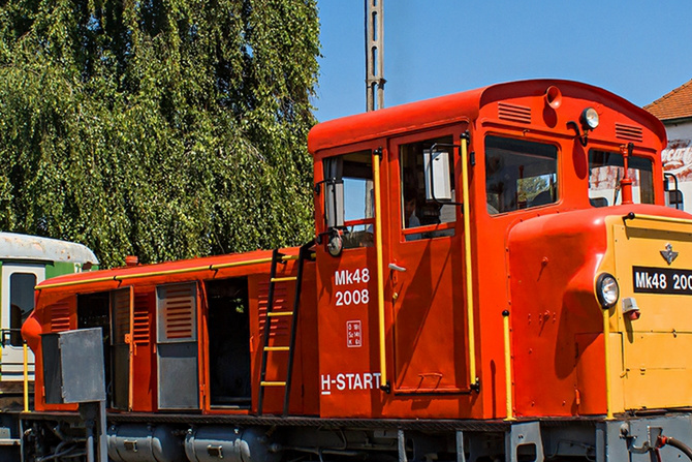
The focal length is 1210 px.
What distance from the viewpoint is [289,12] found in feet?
83.2

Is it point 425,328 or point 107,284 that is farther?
point 107,284

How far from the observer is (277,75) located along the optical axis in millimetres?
24926

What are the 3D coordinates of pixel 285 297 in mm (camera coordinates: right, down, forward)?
(-574, 621, 11379)

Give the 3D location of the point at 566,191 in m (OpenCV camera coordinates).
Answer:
(1.82, -0.33, 10.07)

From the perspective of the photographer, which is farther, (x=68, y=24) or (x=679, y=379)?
(x=68, y=24)

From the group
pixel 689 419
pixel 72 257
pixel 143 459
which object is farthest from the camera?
pixel 72 257

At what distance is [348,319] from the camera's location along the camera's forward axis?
411 inches

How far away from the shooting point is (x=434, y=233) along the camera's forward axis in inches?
384

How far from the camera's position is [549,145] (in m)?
10.0

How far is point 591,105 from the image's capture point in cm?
1041

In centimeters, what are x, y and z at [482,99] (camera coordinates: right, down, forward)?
(107, -103, 949)

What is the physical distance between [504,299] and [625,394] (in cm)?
114

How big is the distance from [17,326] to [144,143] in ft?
24.7

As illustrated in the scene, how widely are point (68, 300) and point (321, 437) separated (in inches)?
177

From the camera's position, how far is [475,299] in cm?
941

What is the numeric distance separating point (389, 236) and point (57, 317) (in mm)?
5753

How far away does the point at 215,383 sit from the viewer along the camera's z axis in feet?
40.7

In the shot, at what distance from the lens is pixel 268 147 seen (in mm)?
24532

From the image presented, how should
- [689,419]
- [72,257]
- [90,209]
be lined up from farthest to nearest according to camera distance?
[90,209] > [72,257] > [689,419]

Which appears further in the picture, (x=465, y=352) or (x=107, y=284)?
(x=107, y=284)

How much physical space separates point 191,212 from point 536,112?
1369 cm

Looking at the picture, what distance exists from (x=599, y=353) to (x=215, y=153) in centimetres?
1537
